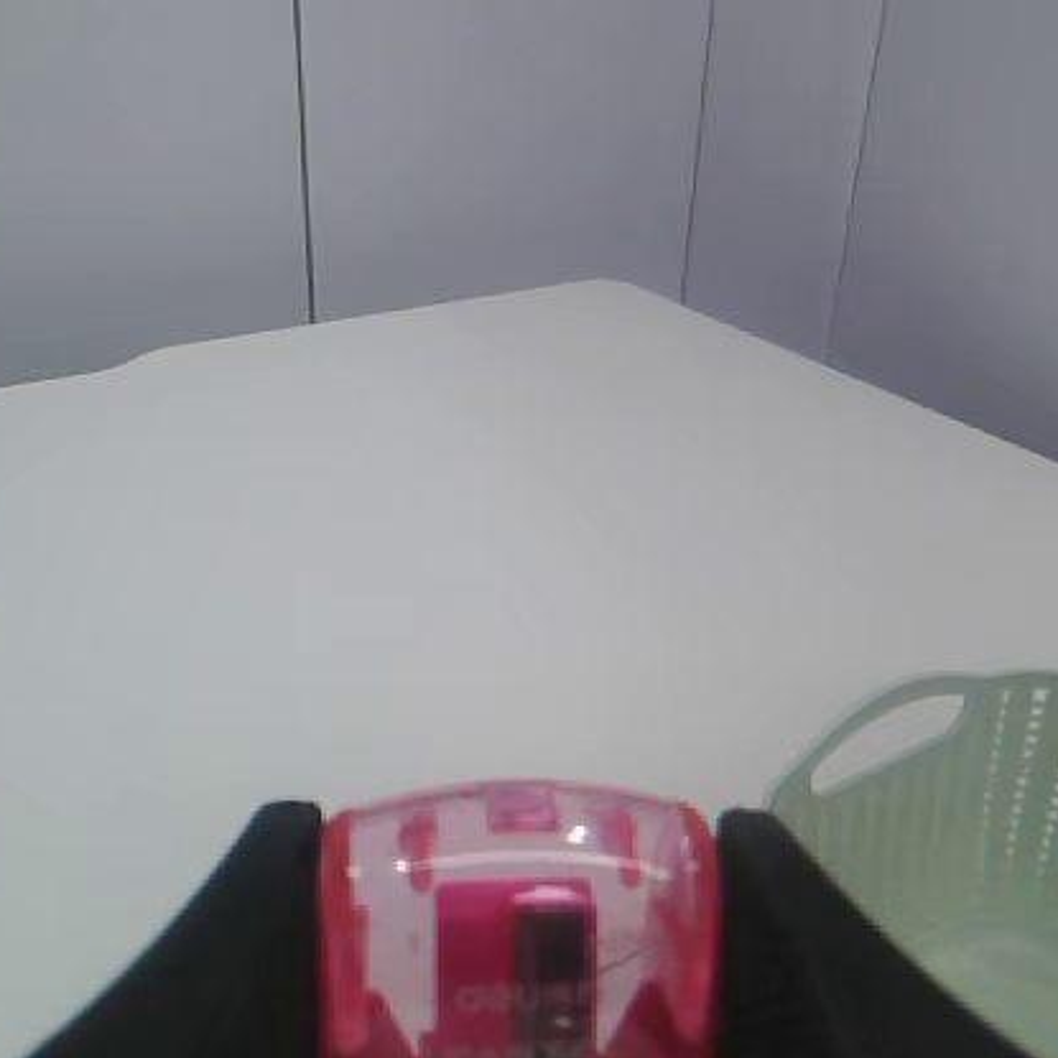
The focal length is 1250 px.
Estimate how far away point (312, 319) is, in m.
0.950
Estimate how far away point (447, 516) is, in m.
0.648
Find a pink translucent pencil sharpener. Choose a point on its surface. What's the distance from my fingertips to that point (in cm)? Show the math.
Where the fingertips would meet: at (519, 900), depth ≈ 12.0 cm
Pink translucent pencil sharpener: at (521, 949), depth ≈ 10.1 cm
Forward = object depth − fingertip depth = 10.1 − 12.0 = -1.9 cm
Right of the fingertips ≈ 0.0 cm
Down from the fingertips ≈ -0.1 cm
Distance = √(forward² + right² + down²) = √((-1.9)² + 0.0² + (-0.1)²) = 1.9 cm
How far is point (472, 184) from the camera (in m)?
0.976
